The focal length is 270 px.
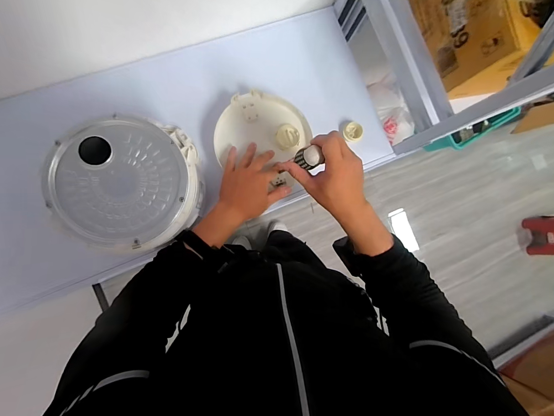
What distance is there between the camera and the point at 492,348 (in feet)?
6.480

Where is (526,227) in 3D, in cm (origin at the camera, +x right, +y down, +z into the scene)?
(187.7, 14.9, 204.0)

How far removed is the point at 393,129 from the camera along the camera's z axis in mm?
1354

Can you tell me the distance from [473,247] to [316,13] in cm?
196.8

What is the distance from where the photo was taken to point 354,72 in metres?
0.688

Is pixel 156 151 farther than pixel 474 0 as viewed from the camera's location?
No

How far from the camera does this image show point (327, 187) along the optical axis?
39.2cm

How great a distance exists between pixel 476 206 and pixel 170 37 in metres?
2.085

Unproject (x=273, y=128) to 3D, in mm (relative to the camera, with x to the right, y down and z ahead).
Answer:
(-7, -175, 596)

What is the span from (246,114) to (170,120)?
0.561ft

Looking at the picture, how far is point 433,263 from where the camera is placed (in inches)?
75.05

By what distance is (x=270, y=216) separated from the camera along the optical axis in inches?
63.54

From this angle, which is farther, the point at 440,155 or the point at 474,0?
the point at 440,155

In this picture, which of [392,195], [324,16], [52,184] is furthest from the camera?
[392,195]

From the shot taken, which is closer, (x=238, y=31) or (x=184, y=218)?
(x=184, y=218)

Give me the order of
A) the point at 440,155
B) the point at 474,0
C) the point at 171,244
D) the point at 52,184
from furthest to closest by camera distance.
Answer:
1. the point at 440,155
2. the point at 474,0
3. the point at 171,244
4. the point at 52,184

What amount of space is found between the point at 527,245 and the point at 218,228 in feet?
8.210

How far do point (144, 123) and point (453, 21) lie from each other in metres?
0.686

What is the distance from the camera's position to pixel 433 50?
2.190 feet

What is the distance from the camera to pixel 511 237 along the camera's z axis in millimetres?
2003

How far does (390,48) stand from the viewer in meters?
0.594

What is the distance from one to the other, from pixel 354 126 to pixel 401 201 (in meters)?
1.559

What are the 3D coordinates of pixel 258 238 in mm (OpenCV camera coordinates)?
(-112, 181, 1628)
